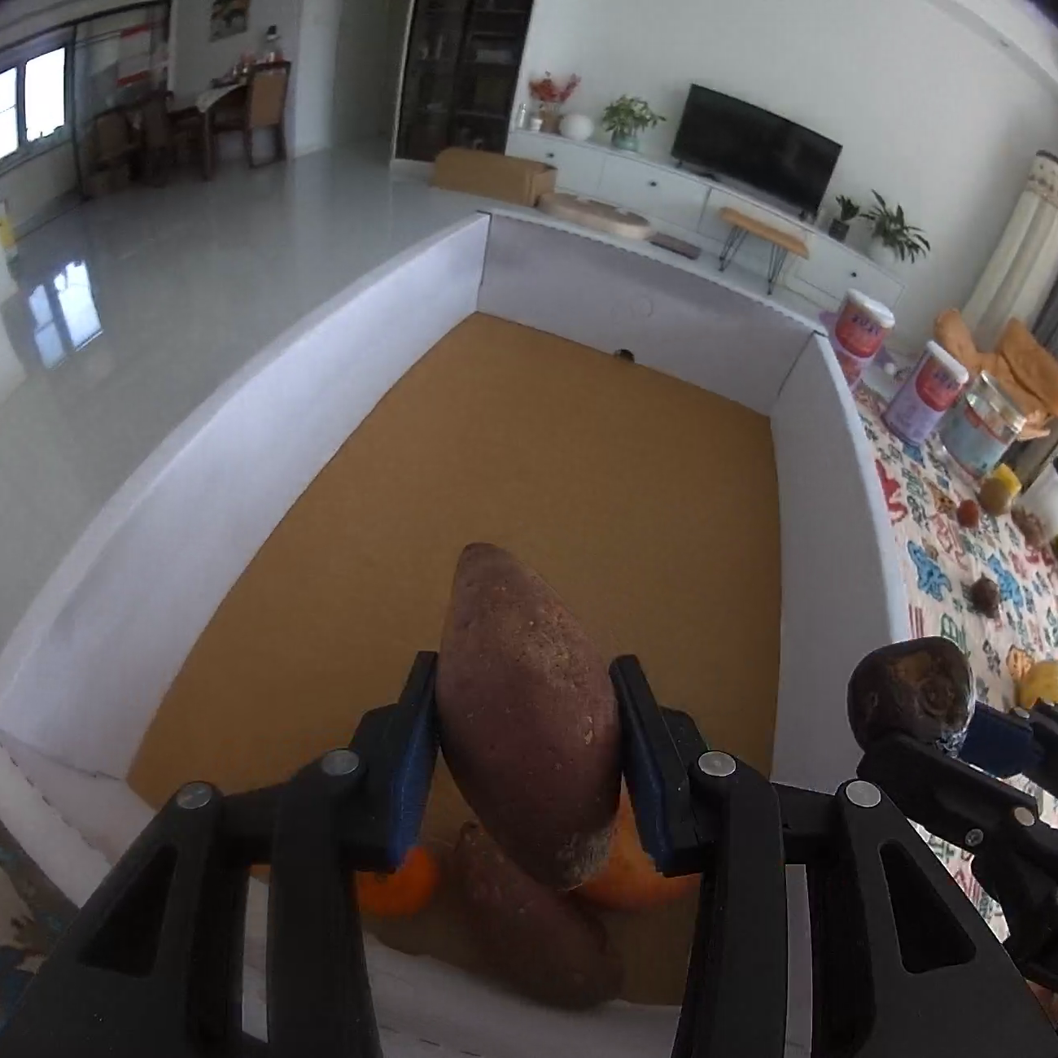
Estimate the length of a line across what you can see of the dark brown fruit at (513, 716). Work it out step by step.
Physical size ≈ 3.6 cm
Endpoints: (439, 716), (618, 716)
Apparent size = 618 - 439 = 179 px
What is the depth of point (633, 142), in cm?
205.7
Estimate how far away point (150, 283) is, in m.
1.455
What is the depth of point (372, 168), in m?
2.573
